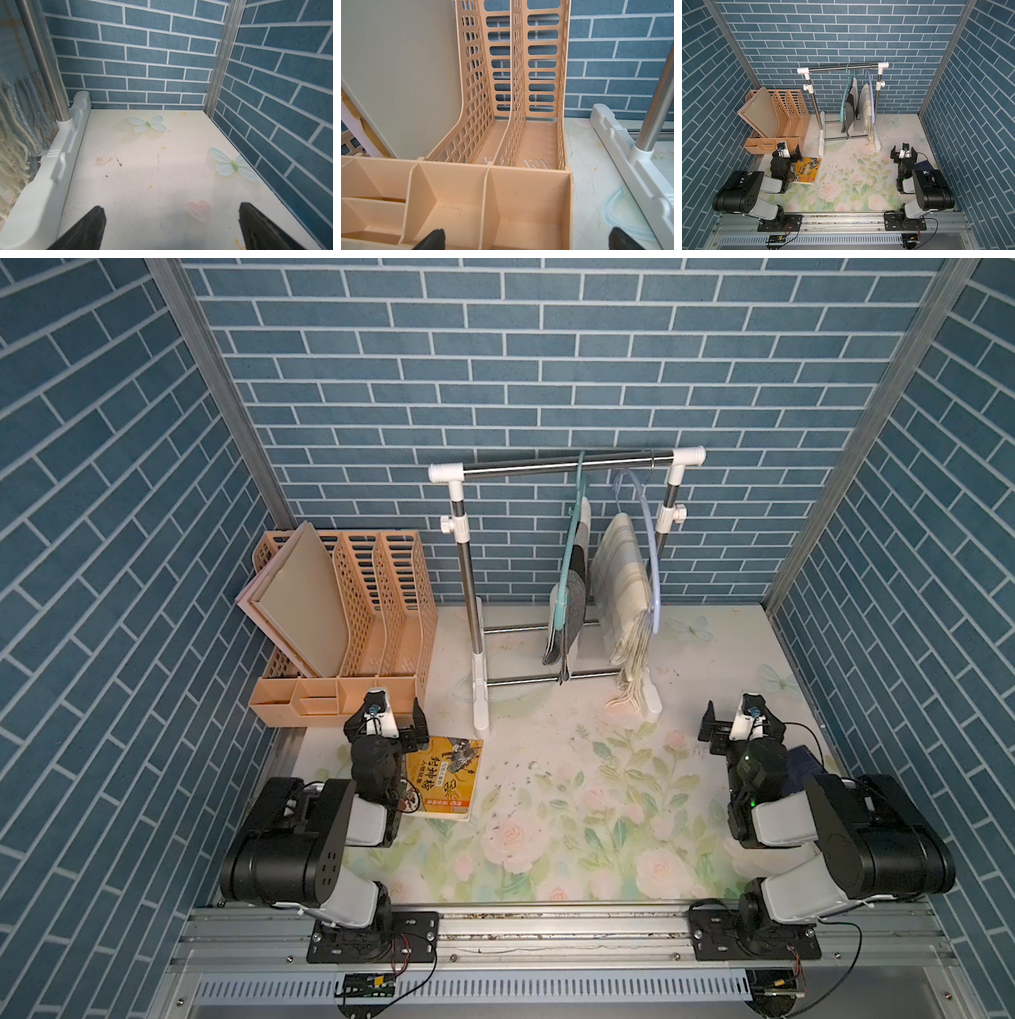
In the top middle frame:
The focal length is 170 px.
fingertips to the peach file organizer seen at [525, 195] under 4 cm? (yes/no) No.
